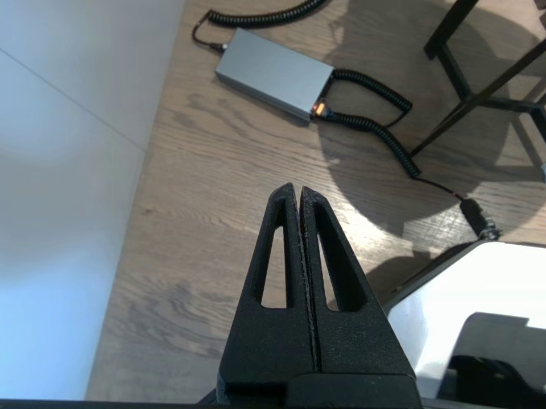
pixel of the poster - no poster in this image
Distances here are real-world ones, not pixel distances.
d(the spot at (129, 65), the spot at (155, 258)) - 391 mm
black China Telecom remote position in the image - not visible
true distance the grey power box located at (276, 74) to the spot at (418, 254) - 476 mm
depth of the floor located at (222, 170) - 821 mm
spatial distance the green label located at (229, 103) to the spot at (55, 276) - not found
